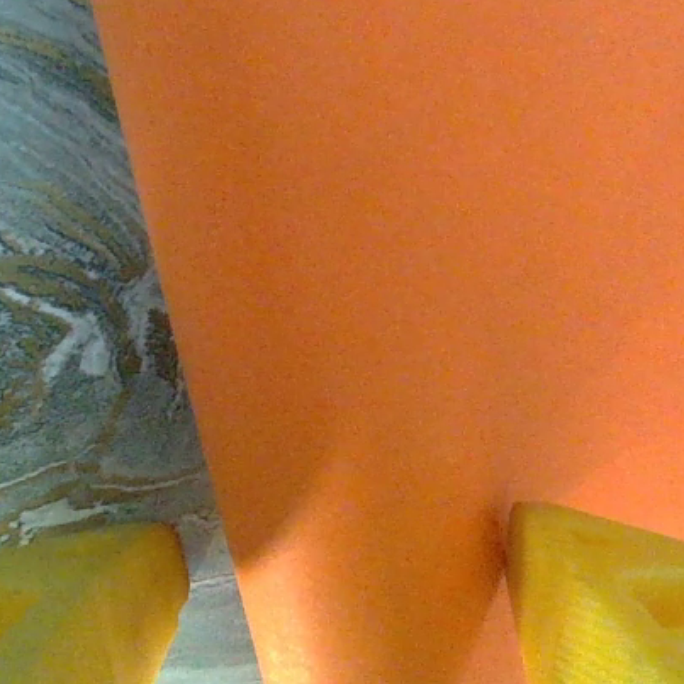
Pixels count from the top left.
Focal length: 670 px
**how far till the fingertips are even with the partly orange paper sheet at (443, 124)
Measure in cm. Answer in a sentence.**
Ignoring sideways offset, the partly orange paper sheet at (443, 124) is ahead of the fingertips along the approach axis by 1.4 cm.

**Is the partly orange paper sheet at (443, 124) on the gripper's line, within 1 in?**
no

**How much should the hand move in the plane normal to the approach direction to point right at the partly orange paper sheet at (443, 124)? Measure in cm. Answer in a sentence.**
To line the gripper up with the partly orange paper sheet at (443, 124) in its own frame, it should move 1.4 cm right and 5.5 cm up.

